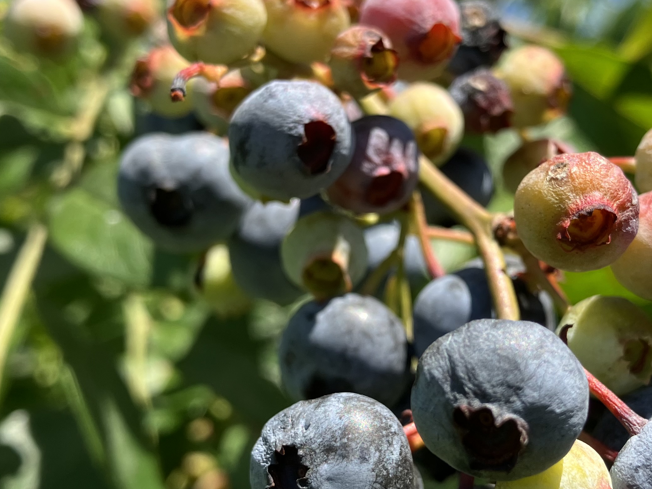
Q1. How wide must the gripper open to fit around the blueberry @ (500, 399)? Report lengths in centimetres.
A1. Close to 1.5 centimetres.

